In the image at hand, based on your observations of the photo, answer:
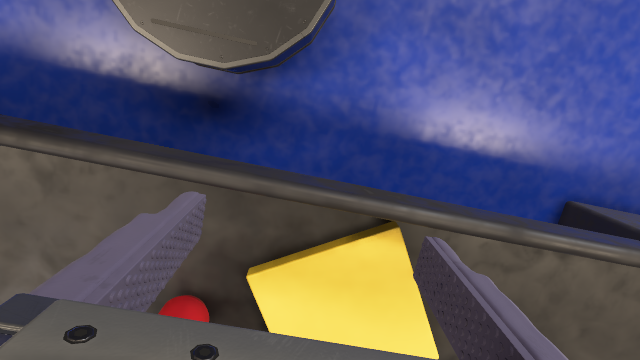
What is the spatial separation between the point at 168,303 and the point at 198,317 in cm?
4.0

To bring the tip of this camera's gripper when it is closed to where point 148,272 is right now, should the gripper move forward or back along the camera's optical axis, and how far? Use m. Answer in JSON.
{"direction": "back", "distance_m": 0.067}

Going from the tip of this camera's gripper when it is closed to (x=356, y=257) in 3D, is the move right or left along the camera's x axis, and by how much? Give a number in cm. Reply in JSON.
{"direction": "right", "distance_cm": 4.4}

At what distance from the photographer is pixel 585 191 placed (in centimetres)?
124.0

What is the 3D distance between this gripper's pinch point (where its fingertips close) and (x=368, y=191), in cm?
19.8

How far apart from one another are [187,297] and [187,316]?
3.2 cm

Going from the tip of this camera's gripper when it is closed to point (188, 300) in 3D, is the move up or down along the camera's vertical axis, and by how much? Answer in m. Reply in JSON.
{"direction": "down", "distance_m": 0.107}

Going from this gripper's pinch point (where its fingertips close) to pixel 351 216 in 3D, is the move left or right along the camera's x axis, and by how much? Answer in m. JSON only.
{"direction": "right", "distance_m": 0.039}

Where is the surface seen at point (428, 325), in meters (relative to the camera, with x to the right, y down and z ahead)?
(0.127, 0.170, 0.423)

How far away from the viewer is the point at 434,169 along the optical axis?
1206 mm

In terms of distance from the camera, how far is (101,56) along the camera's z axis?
1095mm

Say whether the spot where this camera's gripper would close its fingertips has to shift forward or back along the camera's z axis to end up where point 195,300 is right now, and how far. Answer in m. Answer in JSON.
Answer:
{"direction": "forward", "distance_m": 0.231}

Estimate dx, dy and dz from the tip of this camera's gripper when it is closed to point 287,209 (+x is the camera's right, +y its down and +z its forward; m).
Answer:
(-0.033, 0.004, 0.225)

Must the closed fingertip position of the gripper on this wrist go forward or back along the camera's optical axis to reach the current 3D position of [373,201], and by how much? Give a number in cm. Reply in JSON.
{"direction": "forward", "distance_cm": 16.6}

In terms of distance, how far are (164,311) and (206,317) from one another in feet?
0.155

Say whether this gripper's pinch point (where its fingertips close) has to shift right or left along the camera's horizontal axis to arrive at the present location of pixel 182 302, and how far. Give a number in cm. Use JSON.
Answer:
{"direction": "left", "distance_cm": 15.0}

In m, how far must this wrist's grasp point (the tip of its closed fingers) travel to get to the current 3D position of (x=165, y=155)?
0.220

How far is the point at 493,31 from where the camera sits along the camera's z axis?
1111 millimetres

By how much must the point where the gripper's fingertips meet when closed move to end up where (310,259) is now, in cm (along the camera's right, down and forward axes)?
(-0.7, 5.9, 21.6)

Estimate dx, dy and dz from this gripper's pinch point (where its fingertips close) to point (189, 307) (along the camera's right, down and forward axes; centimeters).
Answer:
(-14.1, 11.2, 21.5)
